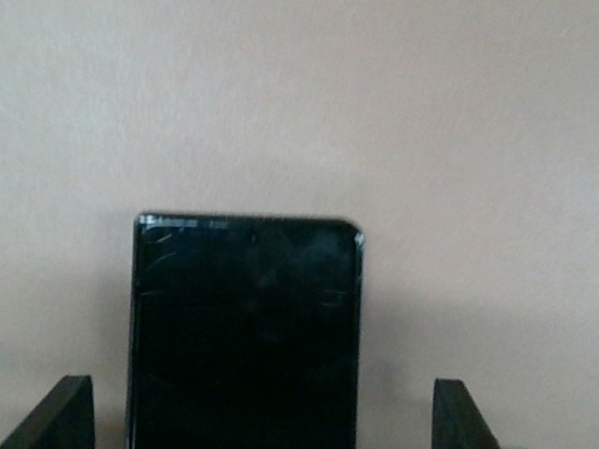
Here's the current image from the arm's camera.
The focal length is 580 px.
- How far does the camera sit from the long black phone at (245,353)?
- 0.161 m
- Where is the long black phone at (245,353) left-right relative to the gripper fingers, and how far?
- left 0.005 m
